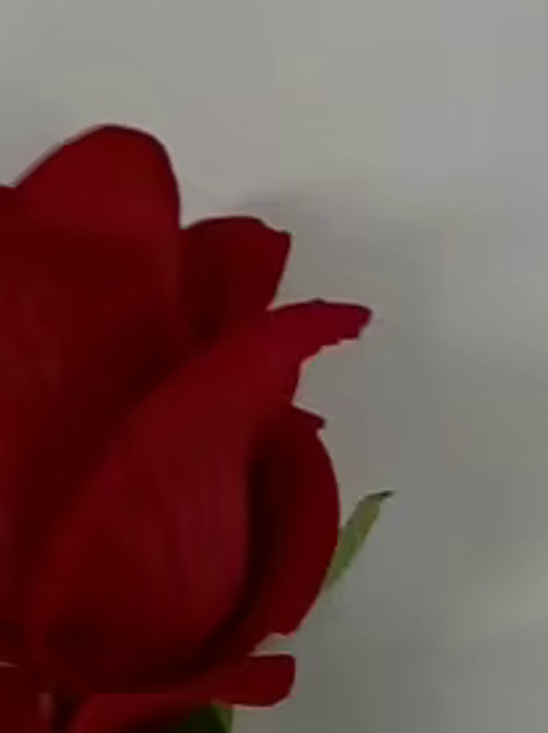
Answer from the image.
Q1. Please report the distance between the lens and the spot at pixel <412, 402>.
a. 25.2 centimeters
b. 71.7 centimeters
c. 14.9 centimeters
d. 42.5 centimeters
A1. c.

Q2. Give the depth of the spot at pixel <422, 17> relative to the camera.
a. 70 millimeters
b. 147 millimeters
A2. b.

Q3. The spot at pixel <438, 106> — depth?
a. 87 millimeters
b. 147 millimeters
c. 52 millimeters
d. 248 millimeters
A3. b.

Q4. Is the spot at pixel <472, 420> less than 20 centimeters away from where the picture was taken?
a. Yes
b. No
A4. a.

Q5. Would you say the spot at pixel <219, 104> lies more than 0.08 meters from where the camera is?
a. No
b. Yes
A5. b.

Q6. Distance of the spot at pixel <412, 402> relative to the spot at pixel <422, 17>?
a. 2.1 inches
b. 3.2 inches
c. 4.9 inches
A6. a.

